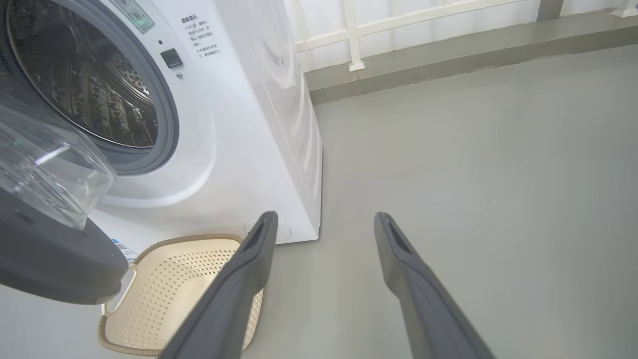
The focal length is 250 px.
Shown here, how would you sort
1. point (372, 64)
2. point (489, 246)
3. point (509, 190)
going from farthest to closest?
point (372, 64), point (509, 190), point (489, 246)

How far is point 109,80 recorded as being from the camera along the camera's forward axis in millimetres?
572

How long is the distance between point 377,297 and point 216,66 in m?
0.449

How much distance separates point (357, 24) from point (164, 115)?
0.894 metres

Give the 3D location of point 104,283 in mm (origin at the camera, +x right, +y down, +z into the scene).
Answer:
(-223, 110, 249)

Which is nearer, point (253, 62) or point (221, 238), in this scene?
point (253, 62)

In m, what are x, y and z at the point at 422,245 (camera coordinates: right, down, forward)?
(0.210, 0.134, 0.492)

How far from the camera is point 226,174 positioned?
1.416ft

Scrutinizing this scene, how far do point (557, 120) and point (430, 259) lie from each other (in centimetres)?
55.2

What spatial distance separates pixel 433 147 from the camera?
0.690m

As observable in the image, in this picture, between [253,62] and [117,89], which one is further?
[117,89]

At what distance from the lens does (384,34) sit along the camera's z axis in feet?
3.566

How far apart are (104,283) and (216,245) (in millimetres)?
271

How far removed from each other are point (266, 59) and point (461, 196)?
1.621 ft

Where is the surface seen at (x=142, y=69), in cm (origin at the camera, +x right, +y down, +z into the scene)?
(-23.9, -14.8, 32.7)

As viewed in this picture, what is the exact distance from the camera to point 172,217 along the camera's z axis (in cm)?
52.0

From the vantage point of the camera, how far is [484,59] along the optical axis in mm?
915

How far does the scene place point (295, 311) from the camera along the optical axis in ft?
1.529

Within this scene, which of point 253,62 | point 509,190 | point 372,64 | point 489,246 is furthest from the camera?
point 372,64

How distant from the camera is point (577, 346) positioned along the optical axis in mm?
314

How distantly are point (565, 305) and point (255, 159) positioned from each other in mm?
535

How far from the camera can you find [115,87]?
57.9cm

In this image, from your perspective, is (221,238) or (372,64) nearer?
(221,238)
